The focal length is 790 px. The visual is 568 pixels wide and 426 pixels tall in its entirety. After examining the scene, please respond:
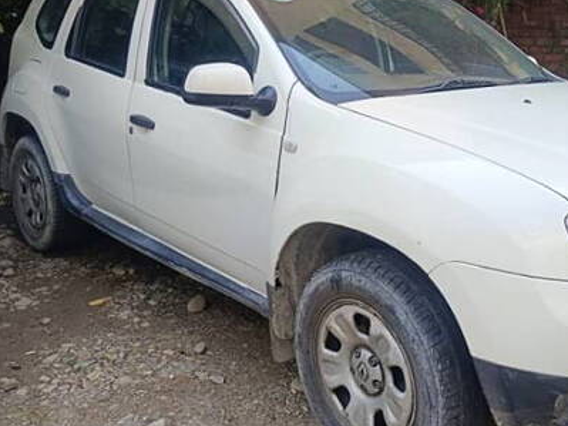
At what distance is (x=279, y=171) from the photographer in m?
2.94

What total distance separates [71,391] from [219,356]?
654 millimetres

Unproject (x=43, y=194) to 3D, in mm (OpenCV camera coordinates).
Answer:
(-1385, -108, 4681)

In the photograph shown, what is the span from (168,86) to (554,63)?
5876 millimetres

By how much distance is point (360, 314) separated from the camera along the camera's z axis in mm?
2664

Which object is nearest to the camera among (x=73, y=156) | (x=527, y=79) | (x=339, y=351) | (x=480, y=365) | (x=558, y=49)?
(x=480, y=365)

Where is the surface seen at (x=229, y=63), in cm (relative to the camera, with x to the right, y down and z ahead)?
(-22, -61, 323)

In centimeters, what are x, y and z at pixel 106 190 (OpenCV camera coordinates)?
(-91, -12, 412)

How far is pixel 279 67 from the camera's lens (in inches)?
119

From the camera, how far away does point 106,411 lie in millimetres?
3264

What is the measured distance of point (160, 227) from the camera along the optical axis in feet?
12.3

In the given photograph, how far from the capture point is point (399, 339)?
8.16 feet

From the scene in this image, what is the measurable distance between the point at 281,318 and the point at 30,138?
7.91 feet

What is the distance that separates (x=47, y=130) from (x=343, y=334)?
98.5 inches

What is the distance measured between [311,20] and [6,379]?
79.5 inches

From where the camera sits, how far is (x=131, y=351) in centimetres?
375

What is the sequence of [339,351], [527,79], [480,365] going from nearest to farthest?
[480,365] → [339,351] → [527,79]

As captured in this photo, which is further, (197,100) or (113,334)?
(113,334)

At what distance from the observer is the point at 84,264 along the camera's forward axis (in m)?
4.81

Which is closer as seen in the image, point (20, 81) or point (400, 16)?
point (400, 16)

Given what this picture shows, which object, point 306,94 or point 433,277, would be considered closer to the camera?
point 433,277

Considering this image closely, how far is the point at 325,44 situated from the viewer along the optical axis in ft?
10.4

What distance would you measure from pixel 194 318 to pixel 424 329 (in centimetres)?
188
